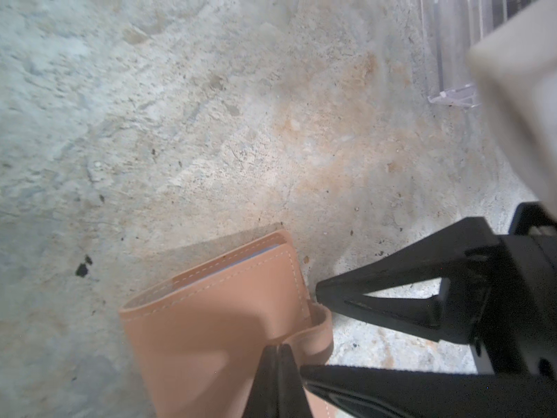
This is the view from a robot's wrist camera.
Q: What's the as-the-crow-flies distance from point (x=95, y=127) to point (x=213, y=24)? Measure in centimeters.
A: Approximately 6.6 cm.
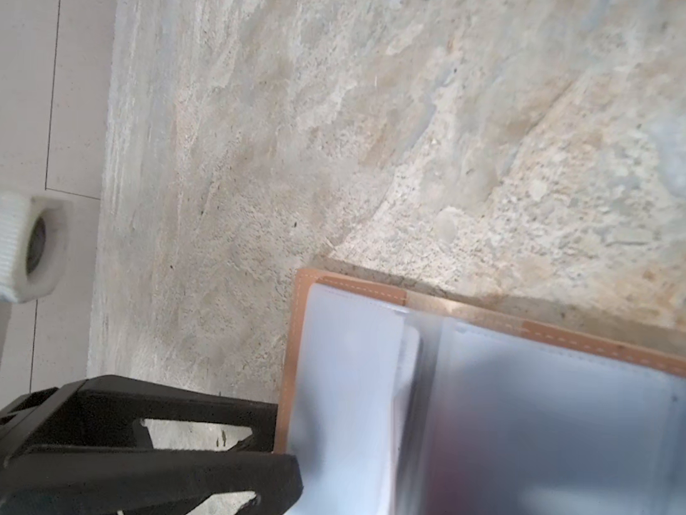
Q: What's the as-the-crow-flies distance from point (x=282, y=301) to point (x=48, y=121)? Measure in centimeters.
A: Approximately 49.5 cm.
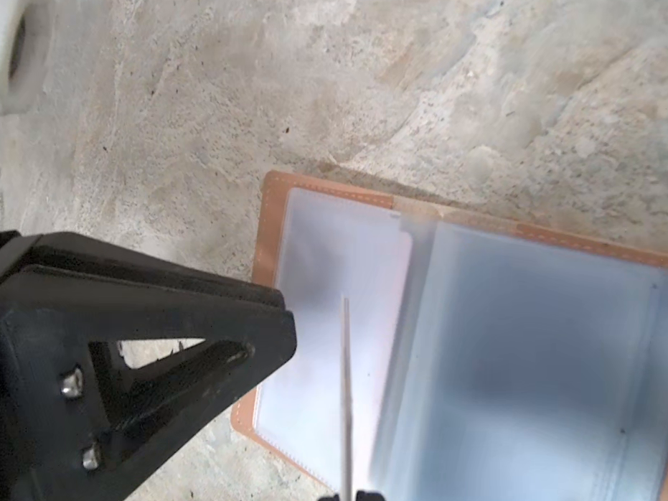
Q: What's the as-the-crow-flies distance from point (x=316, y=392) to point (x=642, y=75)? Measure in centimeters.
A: Approximately 14.4 cm.
